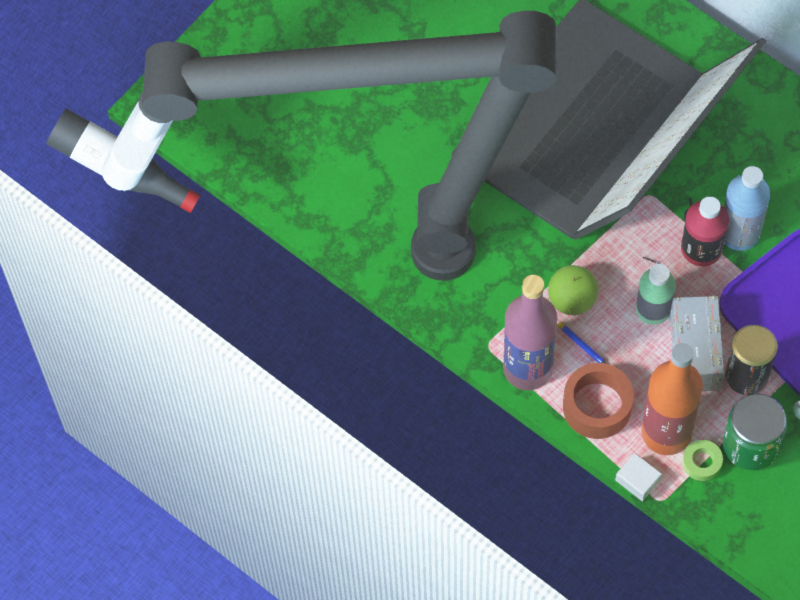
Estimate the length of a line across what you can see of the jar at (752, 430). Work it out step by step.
True span: about 8.2 cm
Edges: (727, 424), (782, 439)
Span in the image = sqrt((782 - 727)^2 + (439 - 424)^2) = 57 px
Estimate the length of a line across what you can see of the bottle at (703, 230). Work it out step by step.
True span: about 6.3 cm
Edges: (684, 227), (725, 235)
Span in the image = sqrt((725 - 684)^2 + (235 - 227)^2) = 42 px
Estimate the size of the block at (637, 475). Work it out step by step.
True span: about 5.5 cm
Edges: (624, 465), (653, 488)
Span in the image = sqrt((653 - 624)^2 + (488 - 465)^2) = 37 px
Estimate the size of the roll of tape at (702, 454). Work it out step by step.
True span: about 6.1 cm
Edges: (702, 440), (702, 480)
Span in the image = 480 - 440 = 40 px
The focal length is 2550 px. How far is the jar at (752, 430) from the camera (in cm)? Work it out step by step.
Depth = focal length * true span / span in the image = 2550 * 8.2 / 57 = 366.8 cm
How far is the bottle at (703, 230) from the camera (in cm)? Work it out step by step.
Depth = focal length * true span / span in the image = 2550 * 6.3 / 42 = 382.5 cm
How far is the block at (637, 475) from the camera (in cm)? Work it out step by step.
Depth = focal length * true span / span in the image = 2550 * 5.5 / 37 = 379.1 cm
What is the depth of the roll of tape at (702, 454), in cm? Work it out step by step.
Depth = focal length * true span / span in the image = 2550 * 6.1 / 40 = 388.9 cm
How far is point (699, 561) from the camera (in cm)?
465.9
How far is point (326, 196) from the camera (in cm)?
400.5
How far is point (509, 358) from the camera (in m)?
3.79
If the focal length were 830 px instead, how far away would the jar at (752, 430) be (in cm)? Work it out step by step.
Depth = focal length * true span / span in the image = 830 * 8.2 / 57 = 119.4 cm
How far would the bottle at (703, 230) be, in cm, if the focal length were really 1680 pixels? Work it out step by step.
Depth = focal length * true span / span in the image = 1680 * 6.3 / 42 = 252.0 cm
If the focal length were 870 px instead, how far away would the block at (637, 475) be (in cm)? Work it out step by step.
Depth = focal length * true span / span in the image = 870 * 5.5 / 37 = 129.3 cm
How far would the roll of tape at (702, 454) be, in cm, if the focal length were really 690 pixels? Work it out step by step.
Depth = focal length * true span / span in the image = 690 * 6.1 / 40 = 105.2 cm
